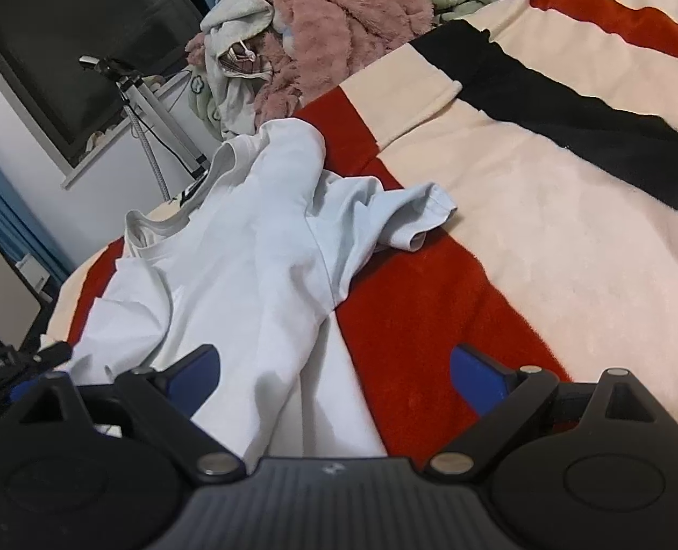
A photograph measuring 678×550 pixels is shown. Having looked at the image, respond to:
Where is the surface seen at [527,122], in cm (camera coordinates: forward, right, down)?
(27.9, 15.2, -12.1)

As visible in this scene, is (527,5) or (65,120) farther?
(65,120)

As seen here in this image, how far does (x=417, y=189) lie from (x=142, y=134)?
1.412 meters

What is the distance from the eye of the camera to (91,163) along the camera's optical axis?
1.622m

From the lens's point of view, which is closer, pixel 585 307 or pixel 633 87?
pixel 585 307

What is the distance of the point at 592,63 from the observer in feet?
0.918

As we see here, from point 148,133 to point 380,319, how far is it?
1.547 meters

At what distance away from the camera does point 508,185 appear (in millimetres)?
240

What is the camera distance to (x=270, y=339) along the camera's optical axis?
20.6 cm

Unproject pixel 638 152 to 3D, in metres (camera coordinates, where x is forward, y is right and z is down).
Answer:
(0.187, 0.185, -0.073)

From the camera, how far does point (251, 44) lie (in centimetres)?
97.1

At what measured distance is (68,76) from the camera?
1.448m

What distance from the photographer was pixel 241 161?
1.413 feet

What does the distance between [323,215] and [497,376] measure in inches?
7.75

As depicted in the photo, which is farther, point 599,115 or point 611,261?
point 599,115

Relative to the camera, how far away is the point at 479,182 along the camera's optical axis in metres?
0.257

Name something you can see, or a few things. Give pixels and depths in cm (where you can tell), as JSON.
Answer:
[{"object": "dark window", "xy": [60, 29]}, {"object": "T-shirt", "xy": [243, 254], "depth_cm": 32.5}]

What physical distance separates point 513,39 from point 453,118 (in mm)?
165
